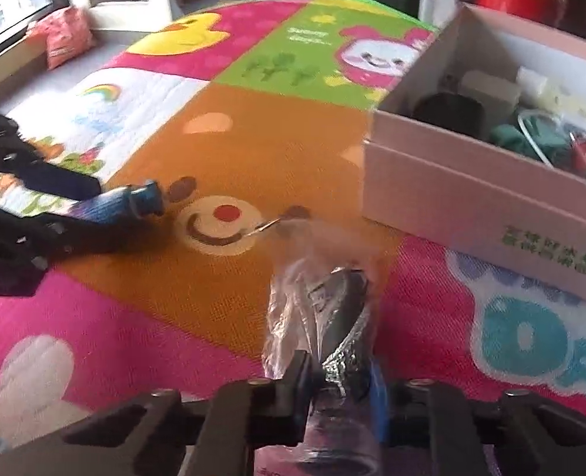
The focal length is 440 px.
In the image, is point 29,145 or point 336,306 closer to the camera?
point 336,306

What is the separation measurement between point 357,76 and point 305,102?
0.191 feet

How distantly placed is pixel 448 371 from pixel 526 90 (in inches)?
9.06

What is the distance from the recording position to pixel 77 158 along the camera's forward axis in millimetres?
297

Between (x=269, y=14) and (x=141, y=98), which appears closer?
(x=141, y=98)

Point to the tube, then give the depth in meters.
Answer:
[120, 205], 0.230 meters

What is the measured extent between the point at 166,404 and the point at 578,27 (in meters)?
1.848

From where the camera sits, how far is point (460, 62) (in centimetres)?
31.9

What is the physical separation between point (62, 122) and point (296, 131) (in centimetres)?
20.4

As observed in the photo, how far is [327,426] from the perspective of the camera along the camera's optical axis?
0.114 metres

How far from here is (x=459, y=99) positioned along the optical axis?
0.221m

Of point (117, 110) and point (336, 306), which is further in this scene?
point (117, 110)

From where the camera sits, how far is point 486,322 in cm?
19.1

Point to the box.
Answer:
[508, 225]

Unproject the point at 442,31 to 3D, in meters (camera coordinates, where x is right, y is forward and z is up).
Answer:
(0.097, 0.258, 0.140)

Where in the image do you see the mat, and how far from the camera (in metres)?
[155,331], 0.202 metres

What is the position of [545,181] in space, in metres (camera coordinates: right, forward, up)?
(0.105, 0.162, 0.025)

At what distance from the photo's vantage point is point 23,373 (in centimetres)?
18.6

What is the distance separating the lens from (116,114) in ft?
1.085

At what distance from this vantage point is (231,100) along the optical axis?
330mm

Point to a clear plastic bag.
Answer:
(332, 319)
